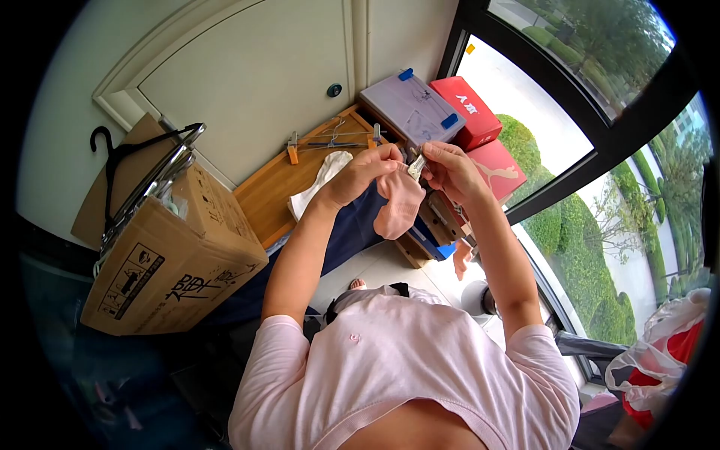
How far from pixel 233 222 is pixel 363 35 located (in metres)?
0.579

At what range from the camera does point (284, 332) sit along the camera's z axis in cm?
25.9

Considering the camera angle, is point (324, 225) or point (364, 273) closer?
point (324, 225)

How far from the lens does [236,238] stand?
41.2cm

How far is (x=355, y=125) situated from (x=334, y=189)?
0.453 m

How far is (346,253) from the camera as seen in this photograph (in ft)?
3.562

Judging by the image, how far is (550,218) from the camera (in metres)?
3.721

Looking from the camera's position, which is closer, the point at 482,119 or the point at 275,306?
the point at 275,306

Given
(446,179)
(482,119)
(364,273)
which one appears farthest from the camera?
(364,273)

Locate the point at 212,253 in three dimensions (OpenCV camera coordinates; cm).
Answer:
(-26.7, 6.5, 32.9)

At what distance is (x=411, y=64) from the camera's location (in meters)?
0.705

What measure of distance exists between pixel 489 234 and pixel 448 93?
25.28 inches

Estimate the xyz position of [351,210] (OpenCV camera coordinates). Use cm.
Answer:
(-5.0, -1.6, 71.5)

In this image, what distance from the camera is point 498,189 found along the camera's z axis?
705 millimetres

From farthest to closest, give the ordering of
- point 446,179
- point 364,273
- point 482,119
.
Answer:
point 364,273, point 482,119, point 446,179

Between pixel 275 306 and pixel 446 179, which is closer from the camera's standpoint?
pixel 275 306

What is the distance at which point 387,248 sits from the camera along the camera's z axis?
1.294m

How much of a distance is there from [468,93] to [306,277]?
0.833 meters

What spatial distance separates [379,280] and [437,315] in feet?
3.199

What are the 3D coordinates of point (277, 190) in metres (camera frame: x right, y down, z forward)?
(-0.252, -0.069, 0.610)

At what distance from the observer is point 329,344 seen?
241 millimetres

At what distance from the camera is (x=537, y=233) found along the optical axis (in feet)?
12.377

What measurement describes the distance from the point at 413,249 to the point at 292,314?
3.193 ft
